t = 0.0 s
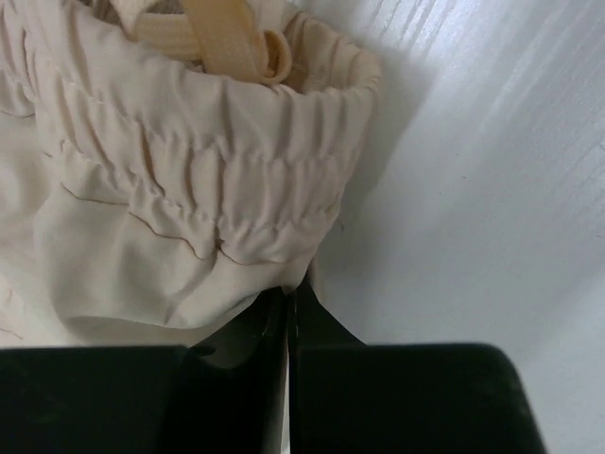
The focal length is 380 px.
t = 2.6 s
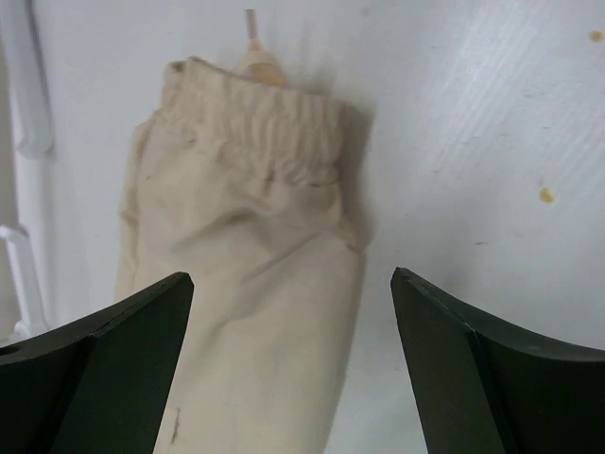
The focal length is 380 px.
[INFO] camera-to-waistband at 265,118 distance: 186 millimeters
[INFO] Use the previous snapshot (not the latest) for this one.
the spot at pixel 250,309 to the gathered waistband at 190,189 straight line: 36 millimeters
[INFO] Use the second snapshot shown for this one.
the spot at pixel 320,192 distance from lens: 198 millimeters
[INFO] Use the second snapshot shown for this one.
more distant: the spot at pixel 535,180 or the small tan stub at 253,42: The small tan stub at 253,42
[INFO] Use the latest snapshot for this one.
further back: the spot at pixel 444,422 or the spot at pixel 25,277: The spot at pixel 25,277
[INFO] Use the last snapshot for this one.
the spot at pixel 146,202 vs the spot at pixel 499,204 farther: The spot at pixel 146,202
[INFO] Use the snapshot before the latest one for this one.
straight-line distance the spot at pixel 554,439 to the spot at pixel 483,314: 61 millimeters
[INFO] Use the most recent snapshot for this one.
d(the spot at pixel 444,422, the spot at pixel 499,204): 120 millimeters
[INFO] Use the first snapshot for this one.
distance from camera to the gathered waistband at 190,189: 100 millimeters
